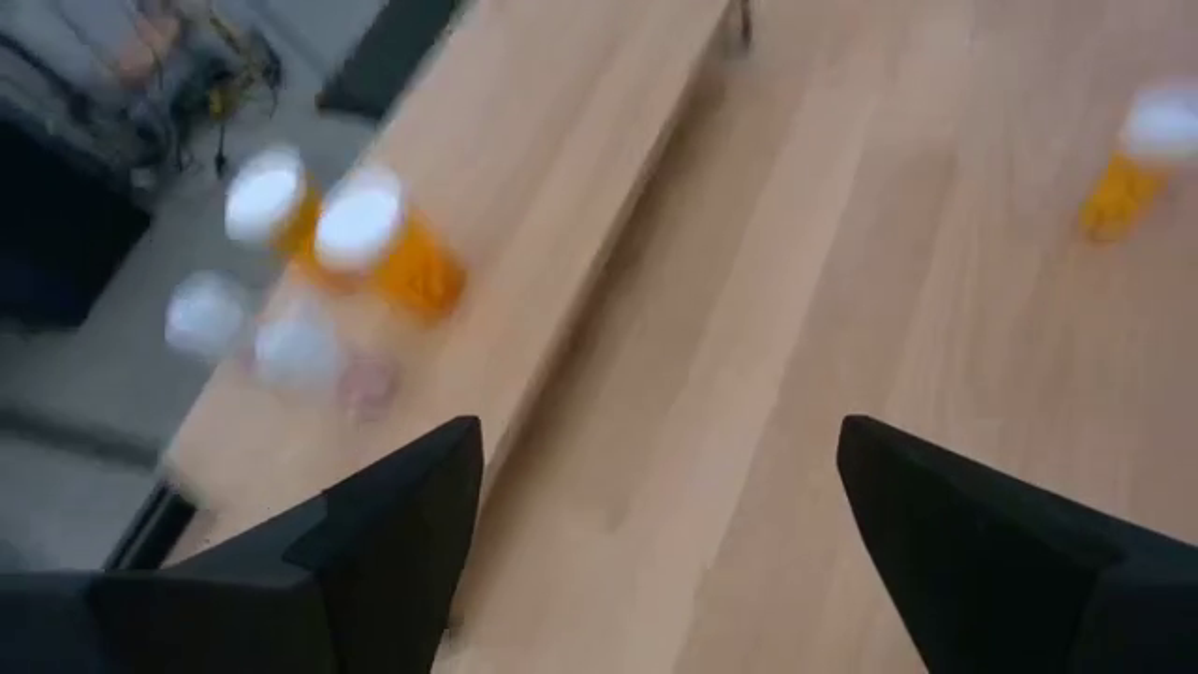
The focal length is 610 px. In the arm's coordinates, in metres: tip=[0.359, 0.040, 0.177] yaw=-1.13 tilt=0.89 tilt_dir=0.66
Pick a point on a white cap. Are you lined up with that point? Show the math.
White cap: at (268, 186)
Spot straight below the gripper: (736, 584)
Offset right in the picture: about -0.207 m
Offset up in the picture: about 0.180 m
Picture right, in the arm's axes = (cos(yaw), sin(yaw)) = (cos(-1.13), sin(-1.13)) = (0.427, -0.904)
Picture up, in the arm's axes = (-sin(yaw), cos(yaw)) = (0.904, 0.427)
Move = offset right * picture right + offset up * picture up = -0.207 * (0.427, -0.904) + 0.180 * (0.904, 0.427) = (0.074, 0.264) m
Target = tip + move = (0.359, 0.040) + (0.074, 0.264) = (0.433, 0.304) m
Distance to move = sqrt(0.074^2 + 0.264^2) = 0.274 m
Lined up (within 0.02 m)? 0.274 >= 0.02, so no
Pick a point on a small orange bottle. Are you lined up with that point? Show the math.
Small orange bottle: at (380, 246)
Spot straight below the gripper: (736, 584)
Offset right in the picture: about -0.132 m
Offset up in the picture: about 0.129 m
Picture right, in the arm's axes = (cos(yaw), sin(yaw)) = (cos(-1.13), sin(-1.13)) = (0.427, -0.904)
Picture up, in the arm's axes = (-sin(yaw), cos(yaw)) = (0.904, 0.427)
Move = offset right * picture right + offset up * picture up = -0.132 * (0.427, -0.904) + 0.129 * (0.904, 0.427) = (0.060, 0.174) m
Target = tip + move = (0.359, 0.040) + (0.060, 0.174) = (0.419, 0.214) m
Distance to move = sqrt(0.060^2 + 0.174^2) = 0.184 m
Lined up (within 0.02 m)? 0.184 >= 0.02, so no
